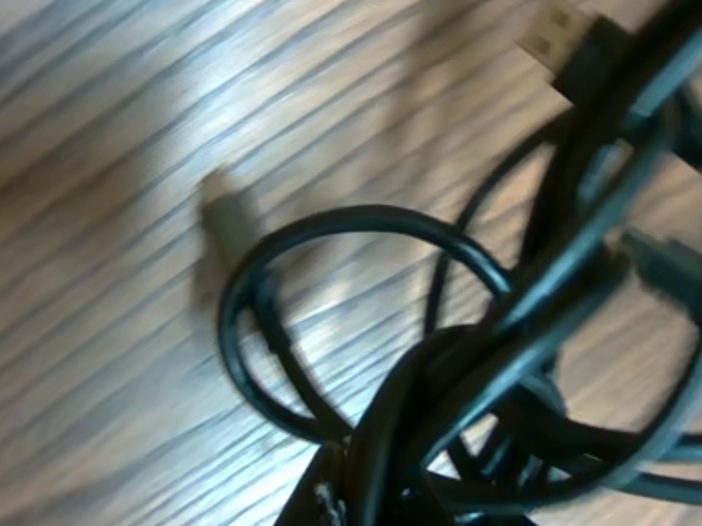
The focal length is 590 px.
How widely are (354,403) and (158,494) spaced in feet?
0.182

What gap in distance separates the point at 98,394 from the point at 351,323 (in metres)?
0.064

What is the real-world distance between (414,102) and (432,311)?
5.6cm

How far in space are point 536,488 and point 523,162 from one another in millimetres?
92

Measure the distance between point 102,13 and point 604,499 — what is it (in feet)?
0.742

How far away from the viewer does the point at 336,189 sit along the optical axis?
0.148 meters

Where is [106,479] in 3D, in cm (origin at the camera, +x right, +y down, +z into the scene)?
(-5.9, 5.2, 14.4)

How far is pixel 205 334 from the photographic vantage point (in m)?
0.144

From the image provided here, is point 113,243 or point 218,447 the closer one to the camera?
point 113,243

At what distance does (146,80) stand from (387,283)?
7.7 cm

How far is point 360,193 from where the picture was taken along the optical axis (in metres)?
0.151

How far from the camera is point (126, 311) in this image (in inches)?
5.36

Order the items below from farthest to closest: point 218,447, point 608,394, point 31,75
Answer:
point 608,394, point 218,447, point 31,75

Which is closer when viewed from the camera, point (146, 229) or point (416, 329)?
point (146, 229)

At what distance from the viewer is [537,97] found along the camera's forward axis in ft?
0.540

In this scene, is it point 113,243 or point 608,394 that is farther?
point 608,394

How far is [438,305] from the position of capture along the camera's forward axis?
0.164m

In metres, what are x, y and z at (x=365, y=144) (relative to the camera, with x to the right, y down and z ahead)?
(0.004, -0.030, 0.149)

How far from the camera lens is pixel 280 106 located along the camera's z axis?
13.8 cm

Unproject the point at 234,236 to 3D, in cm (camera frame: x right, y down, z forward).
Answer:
(-2.7, -0.6, 14.2)

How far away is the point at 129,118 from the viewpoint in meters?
0.127

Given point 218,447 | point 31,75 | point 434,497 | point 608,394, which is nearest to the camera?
point 434,497

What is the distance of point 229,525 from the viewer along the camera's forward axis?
159 mm
